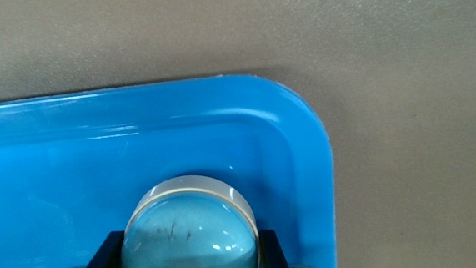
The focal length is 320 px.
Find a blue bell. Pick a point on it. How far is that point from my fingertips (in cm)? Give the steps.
Where the fingertips would meet: pixel (191, 243), depth ≈ 16.4 cm
Blue bell: pixel (190, 245), depth ≈ 12.1 cm
Forward = object depth − fingertip depth = 12.1 − 16.4 = -4.3 cm
Right of the fingertips ≈ 0.2 cm
Down from the fingertips ≈ -1.5 cm
Total distance = √(forward² + right² + down²) = √((-4.3)² + 0.2² + (-1.5)²) = 4.6 cm
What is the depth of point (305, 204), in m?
0.127
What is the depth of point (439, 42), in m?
0.138
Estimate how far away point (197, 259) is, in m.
0.120
